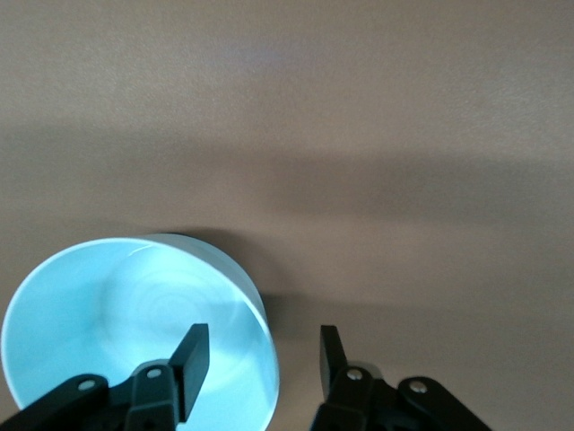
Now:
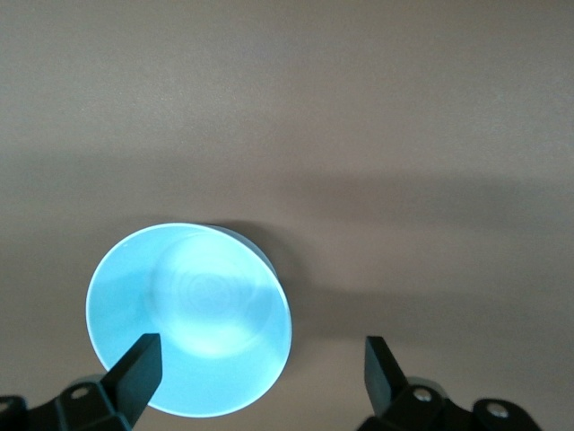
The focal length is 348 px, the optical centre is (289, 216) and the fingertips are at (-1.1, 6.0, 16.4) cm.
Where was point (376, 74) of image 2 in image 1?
[373, 19]
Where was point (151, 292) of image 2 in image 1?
[101, 316]
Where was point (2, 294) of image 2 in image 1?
out of view
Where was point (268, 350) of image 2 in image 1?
[256, 381]
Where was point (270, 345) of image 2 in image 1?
[257, 375]
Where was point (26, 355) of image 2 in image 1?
out of view
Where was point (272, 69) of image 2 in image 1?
[234, 10]
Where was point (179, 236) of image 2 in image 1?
[132, 250]
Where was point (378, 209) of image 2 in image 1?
[372, 200]
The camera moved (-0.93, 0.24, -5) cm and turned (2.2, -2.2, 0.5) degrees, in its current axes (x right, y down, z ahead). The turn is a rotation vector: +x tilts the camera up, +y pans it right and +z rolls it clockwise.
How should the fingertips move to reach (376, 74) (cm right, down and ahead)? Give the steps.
In image 1: (373, 19)
Lens distortion: small
With the camera's turn undone = (373, 19) rotated by (-2.2, 2.2, -0.5) degrees = (384, 34)
Disparity in y = 34 - 74 = -40 px
Pixels from centre = 34 - 216 = -182 px
Depth = (focal length × move down - pixels from centre × move ahead) / disparity = (348 × 0.24 - (-182) × (-5)) / (-40) = (83.52 - 910) / (-40) = -826.48 / (-40) = 20.7 cm
Right of the camera = (x - centre x) × depth / focal length = (376 - 289) × 20.7 / 348 = 5.2 cm
Down from the camera = (y - centre y) × depth / focal length = (74 - 216) × 20.7 / 348 = -8.4 cm
From the fingertips = (right, down, depth) - fingertips = (5.2, -8.4, 20.7) - (-1.1, 6.0, 16.4) = (6.3, -14.4, 4.3) cm
Would closing now pinch that exact spot? no
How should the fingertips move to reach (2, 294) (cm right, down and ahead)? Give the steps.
In image 1: out of view, so can't triangulate
Depth ≈ 24.9 cm
Right of the camera ≈ -20.8 cm
Down from the camera ≈ 5.6 cm
From the fingertips = (right, down, depth) - fingertips = (-20.8, 5.6, 24.9) - (-1.1, 6.0, 16.4) = (-19.7, -0.4, 8.5) cm
Would closing now pinch that exact spot? no
